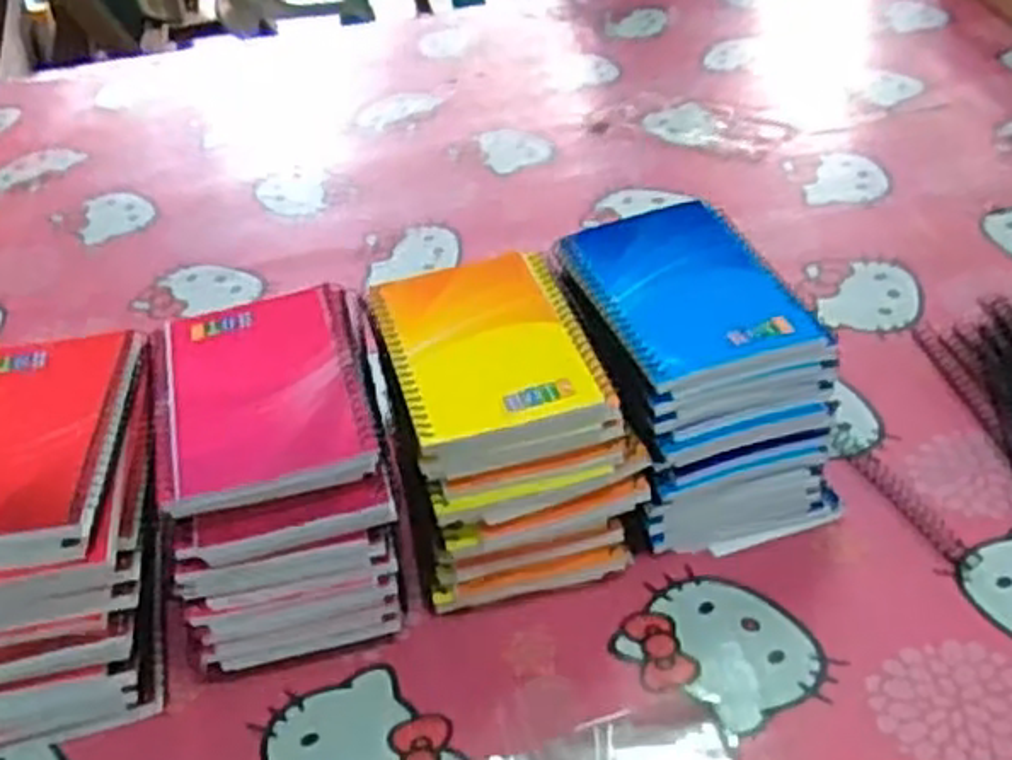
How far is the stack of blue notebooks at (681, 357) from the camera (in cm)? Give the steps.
Edge pixels: (665, 206), (772, 539)
Actual span ≈ 17.8 cm
Apparent span = √((772 − 665)² + (539 − 206)²) = 350 px
Focal length ≈ 1080 px
Distance = focal length × actual span ÷ apparent span = 1080 × 17.8 ÷ 350 = 54.9 cm
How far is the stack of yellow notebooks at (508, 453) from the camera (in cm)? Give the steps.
Edge pixels: (479, 260), (550, 591)
Actual span ≈ 16.6 cm
Apparent span = √((550 − 479)² + (591 − 260)²) = 339 px
Distance = focal length × actual span ÷ apparent span = 1080 × 16.6 ÷ 339 = 52.9 cm
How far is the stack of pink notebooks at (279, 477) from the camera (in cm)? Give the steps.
Edge pixels: (234, 306), (306, 657)
Actual span ≈ 16.9 cm
Apparent span = √((306 − 234)² + (657 − 306)²) = 358 px
Distance = focal length × actual span ÷ apparent span = 1080 × 16.9 ÷ 358 = 51.0 cm
